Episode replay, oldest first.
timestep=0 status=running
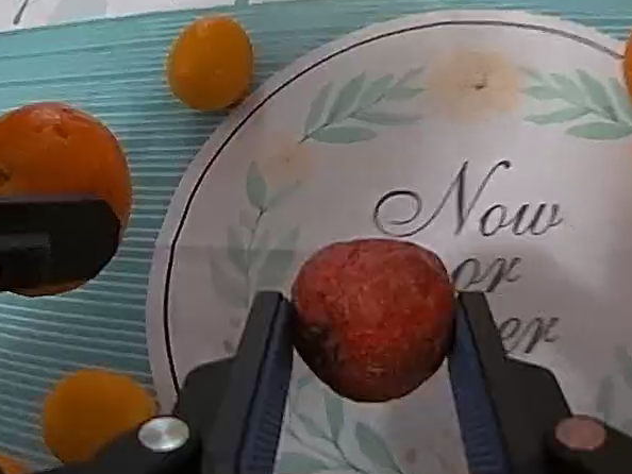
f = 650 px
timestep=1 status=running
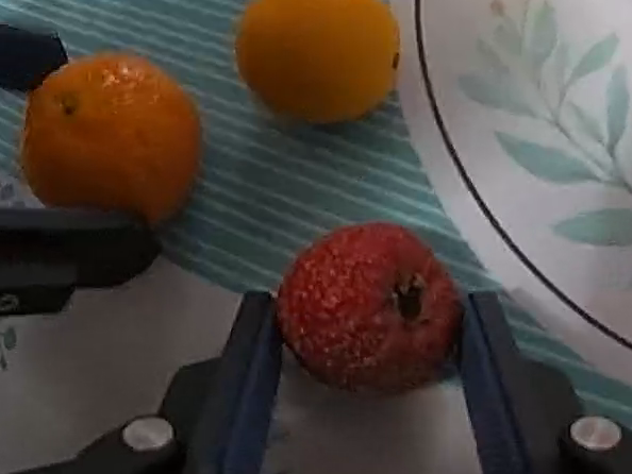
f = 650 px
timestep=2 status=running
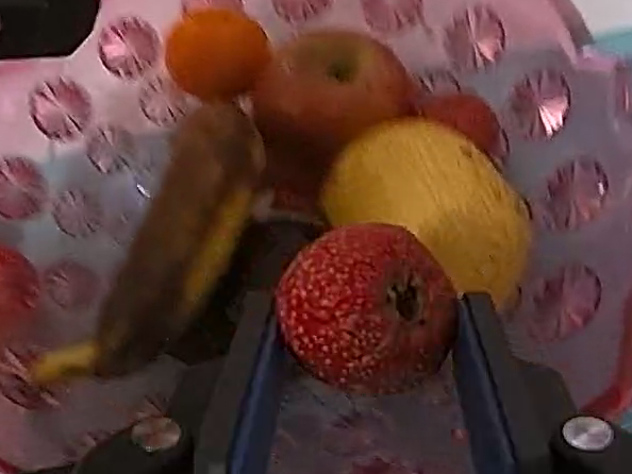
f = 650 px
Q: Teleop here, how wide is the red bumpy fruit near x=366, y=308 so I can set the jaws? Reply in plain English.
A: The red bumpy fruit near x=366, y=308 has a width of 3.1 centimeters.
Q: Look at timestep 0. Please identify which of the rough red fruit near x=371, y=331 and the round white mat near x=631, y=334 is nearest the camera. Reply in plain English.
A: Comparing the rough red fruit near x=371, y=331 with the round white mat near x=631, y=334, the nearer to the camera is the rough red fruit.
